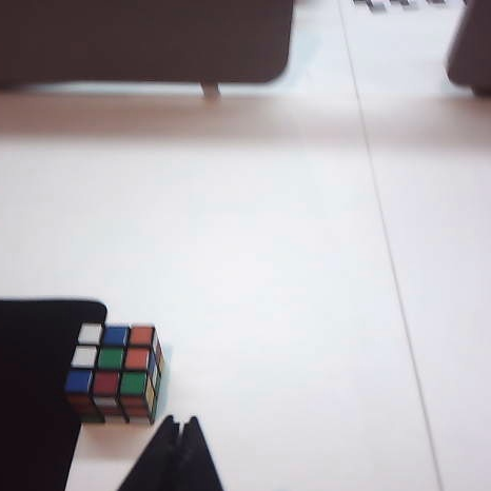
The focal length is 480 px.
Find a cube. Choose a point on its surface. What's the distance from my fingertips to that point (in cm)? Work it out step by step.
Where the fingertips would meet: at (183, 438), depth: about 9.6 cm
Cube: at (115, 371), depth: about 33.8 cm
Forward = object depth - fingertip depth = 33.8 - 9.6 = 24.2 cm
Right of the fingertips: about -7.1 cm
Down from the fingertips: about 4.7 cm
Total distance = sqrt(forward^2 + right^2 + down^2) = sqrt(24.2^2 + (-7.1)^2 + 4.7^2) = 25.7 cm
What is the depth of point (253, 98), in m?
0.656
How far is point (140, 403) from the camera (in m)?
0.336
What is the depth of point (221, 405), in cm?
38.0
